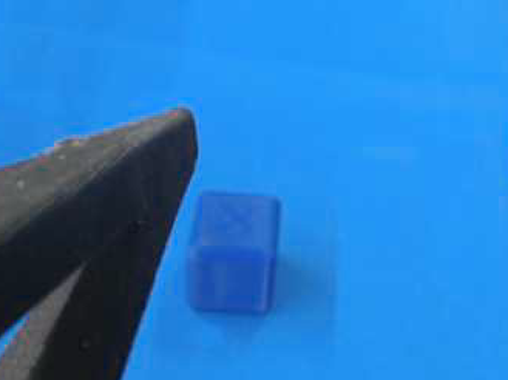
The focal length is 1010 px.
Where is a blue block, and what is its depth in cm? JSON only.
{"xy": [237, 227], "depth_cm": 44.8}
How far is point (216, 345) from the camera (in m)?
0.443
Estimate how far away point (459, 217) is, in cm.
52.8
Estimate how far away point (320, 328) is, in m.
0.460
